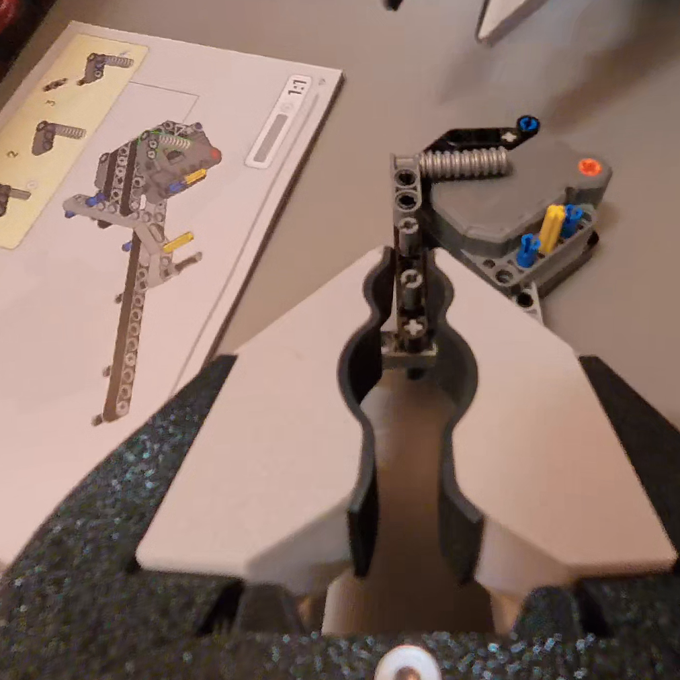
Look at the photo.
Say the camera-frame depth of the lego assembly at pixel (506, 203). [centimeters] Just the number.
13.9

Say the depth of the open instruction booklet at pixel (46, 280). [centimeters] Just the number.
19.9

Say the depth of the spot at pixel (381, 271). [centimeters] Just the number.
12.3

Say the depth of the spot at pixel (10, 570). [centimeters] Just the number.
7.1

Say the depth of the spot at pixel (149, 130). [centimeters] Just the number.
21.7

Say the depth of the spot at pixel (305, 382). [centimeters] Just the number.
9.2

